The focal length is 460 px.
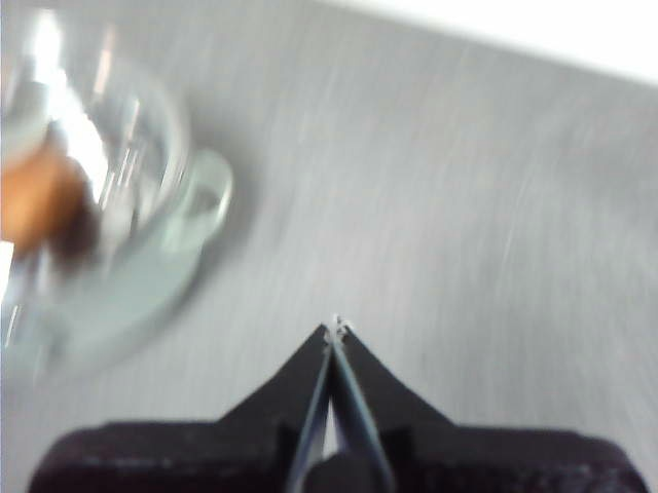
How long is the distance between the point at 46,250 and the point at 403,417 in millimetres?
415

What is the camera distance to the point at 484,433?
0.189 ft

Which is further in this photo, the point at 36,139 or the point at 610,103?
the point at 610,103

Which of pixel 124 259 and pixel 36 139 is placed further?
pixel 36 139

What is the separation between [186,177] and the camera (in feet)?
1.20

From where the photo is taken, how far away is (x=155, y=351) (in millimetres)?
422

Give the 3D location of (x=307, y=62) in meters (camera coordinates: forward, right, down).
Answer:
(0.643, -0.041, -0.254)

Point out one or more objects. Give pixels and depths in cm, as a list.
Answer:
- pot (134, 277): 34.9 cm
- orange-brown potato (36, 200): 36.2 cm

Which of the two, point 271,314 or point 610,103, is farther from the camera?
point 610,103

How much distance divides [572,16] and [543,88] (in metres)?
0.10

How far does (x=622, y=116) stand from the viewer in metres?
0.67

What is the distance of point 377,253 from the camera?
50.7 cm

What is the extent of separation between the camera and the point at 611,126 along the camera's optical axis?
0.66 m

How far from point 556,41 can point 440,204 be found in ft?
1.18

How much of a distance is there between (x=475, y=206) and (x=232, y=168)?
29.0cm

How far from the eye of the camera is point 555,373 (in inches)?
18.29

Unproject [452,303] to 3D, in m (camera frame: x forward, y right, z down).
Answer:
(0.489, 0.122, 0.062)

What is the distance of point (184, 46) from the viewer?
622 mm
